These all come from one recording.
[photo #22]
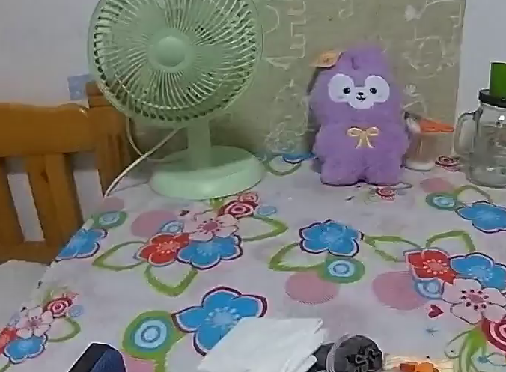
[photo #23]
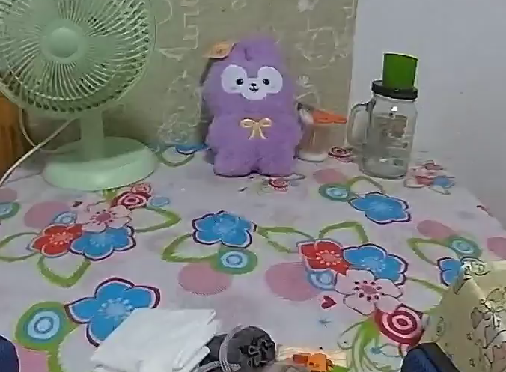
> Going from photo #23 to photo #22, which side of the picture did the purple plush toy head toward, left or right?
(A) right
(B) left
A
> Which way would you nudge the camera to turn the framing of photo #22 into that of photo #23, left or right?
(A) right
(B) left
A
